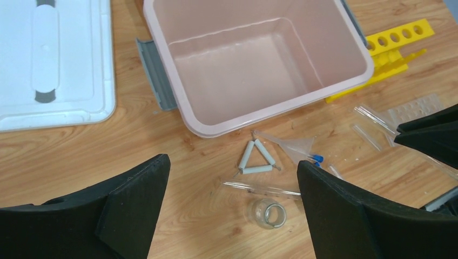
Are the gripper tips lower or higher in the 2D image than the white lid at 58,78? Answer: lower
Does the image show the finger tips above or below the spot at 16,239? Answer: above
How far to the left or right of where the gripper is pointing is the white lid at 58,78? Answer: 30.0 cm left
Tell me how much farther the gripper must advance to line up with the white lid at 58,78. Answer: 23.3 cm
